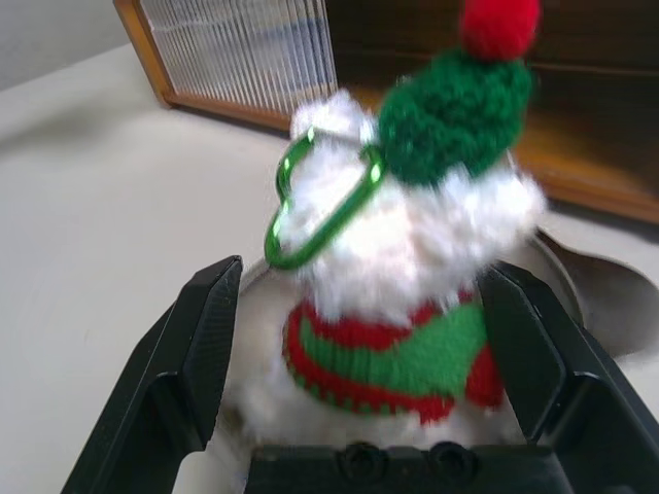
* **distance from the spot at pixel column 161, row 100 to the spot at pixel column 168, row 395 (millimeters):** 440
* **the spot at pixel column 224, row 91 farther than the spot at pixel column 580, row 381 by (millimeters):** 305
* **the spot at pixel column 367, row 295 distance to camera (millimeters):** 103
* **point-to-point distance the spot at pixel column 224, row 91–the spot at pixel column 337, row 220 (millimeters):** 317
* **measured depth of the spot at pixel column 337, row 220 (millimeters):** 101
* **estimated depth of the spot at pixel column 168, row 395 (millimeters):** 68
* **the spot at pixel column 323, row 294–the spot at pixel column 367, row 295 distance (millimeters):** 12
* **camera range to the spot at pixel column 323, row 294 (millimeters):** 107
